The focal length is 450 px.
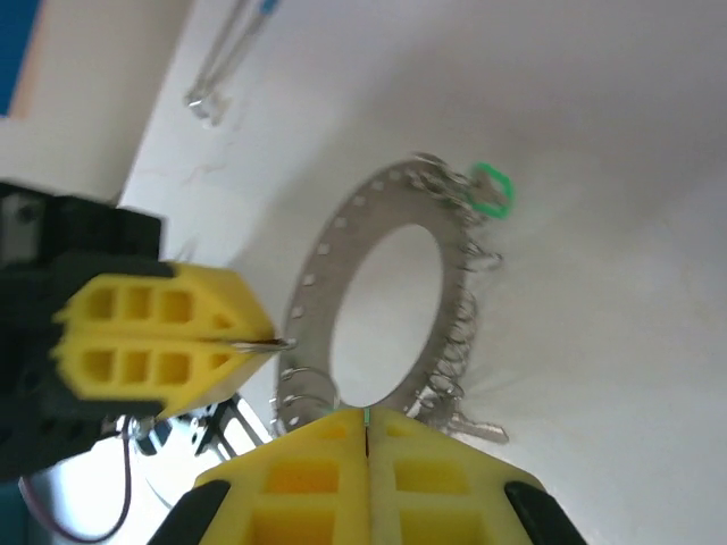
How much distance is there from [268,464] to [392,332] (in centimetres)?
22.3

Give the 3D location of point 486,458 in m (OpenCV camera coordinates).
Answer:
(0.020, 0.030, 0.071)

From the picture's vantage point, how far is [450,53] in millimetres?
291

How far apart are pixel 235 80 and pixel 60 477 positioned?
56.1 centimetres

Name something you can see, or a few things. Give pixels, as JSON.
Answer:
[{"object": "keyring", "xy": [329, 261]}]

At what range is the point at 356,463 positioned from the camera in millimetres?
68

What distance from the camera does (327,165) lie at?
1.148ft

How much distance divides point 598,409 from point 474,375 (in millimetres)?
64

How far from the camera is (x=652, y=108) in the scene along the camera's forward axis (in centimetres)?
21.3

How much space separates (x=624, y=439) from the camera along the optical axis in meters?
0.201

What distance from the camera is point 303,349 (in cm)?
15.6

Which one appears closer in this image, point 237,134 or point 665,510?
point 665,510

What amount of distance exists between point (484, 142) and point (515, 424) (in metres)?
0.161

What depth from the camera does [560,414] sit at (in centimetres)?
21.9

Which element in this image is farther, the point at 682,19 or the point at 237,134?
the point at 237,134

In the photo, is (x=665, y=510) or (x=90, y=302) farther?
(x=665, y=510)

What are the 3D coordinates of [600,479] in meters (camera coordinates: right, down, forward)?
(0.111, 0.096, 0.205)

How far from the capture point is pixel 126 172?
63.2cm
